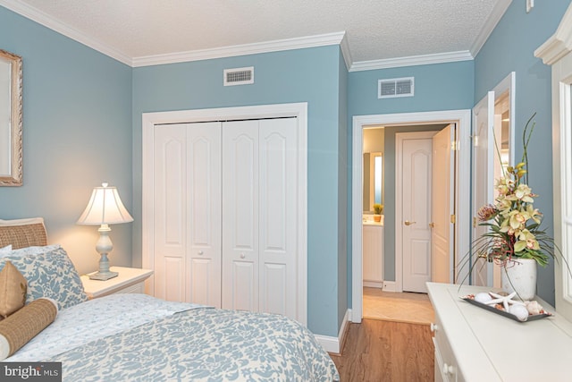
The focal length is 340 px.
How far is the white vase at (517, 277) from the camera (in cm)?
141.9
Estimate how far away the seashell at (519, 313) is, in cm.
125.2
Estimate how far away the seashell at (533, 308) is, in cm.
128.9
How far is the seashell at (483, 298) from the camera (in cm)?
143.1
